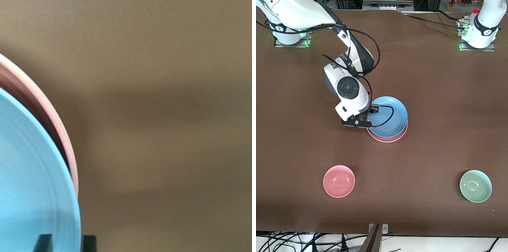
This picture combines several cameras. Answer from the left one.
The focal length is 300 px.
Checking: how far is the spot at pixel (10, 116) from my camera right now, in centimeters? 14.7 centimeters, roughly.
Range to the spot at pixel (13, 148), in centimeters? Estimated at 15.4 centimeters.
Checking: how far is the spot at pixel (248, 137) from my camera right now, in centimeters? I'd estimate 21.5 centimeters.
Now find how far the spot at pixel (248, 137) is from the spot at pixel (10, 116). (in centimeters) I get 15.9 centimeters.
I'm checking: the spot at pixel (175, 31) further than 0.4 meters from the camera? nope
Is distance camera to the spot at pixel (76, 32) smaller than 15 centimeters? nope
